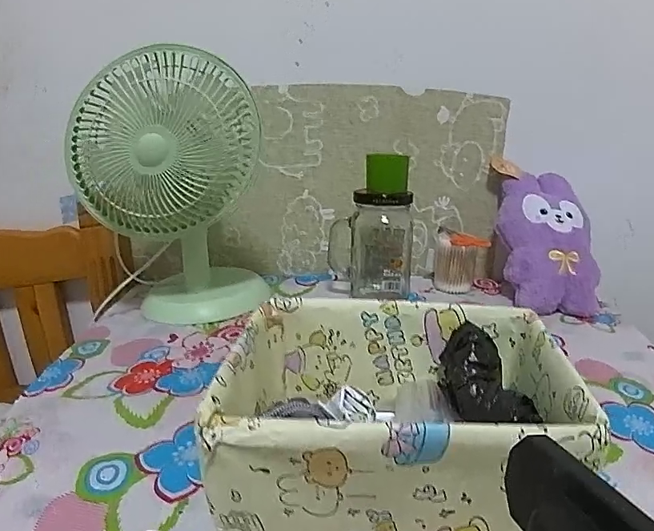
depth of the spot at pixel [136, 110]
I need it in inches.

18.2 inches.

Give the depth of the spot at pixel [295, 385] relative to the camera. I need it in inches.

13.9 inches.

Guess how far the spot at pixel [649, 351] is from the lens. I need it in inches.

19.1 inches.

How far from the camera would you say the spot at pixel [541, 80] is in inches?

25.6 inches.

Compute the depth of the spot at pixel [592, 16] in camera coordinates. I need it in inches.

24.2 inches.

depth of the spot at pixel [248, 20]
I need it in inches.

25.4 inches.

Not the pixel distance, the real one: how far is the spot at pixel [592, 16] from the spot at pixel [465, 247] in inches?

17.2 inches.

How far is it from the spot at pixel [295, 385] over to the spot at pixel [541, 80] in inches?

22.9 inches.

